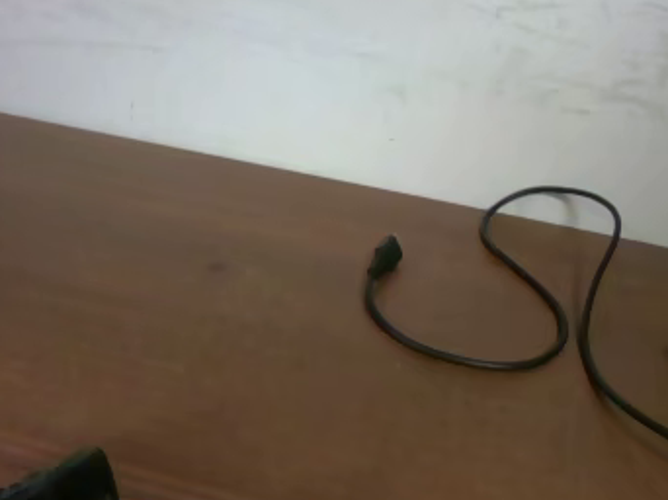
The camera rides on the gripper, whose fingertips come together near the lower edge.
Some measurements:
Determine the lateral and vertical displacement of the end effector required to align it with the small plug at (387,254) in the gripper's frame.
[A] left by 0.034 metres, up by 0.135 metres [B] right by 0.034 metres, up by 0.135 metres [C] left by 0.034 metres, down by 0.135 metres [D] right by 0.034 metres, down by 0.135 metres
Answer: C
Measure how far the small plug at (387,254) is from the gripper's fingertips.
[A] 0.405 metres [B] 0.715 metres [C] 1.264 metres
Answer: A
